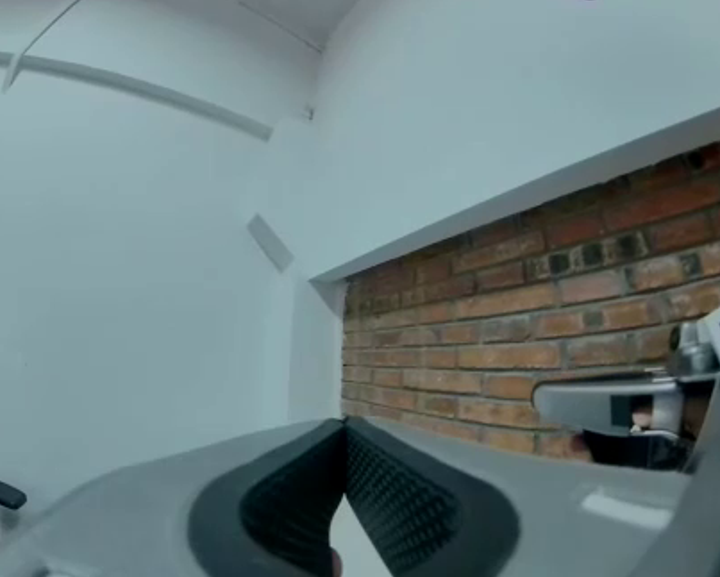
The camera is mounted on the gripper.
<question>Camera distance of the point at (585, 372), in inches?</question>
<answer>15.8</answer>
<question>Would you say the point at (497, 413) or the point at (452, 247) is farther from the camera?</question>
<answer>point at (452, 247)</answer>
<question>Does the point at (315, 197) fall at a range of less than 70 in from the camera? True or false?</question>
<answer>true</answer>
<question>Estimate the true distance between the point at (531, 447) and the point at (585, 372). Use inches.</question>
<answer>7.0</answer>
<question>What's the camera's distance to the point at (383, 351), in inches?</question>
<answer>32.2</answer>
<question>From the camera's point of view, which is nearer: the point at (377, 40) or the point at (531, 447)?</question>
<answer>point at (531, 447)</answer>
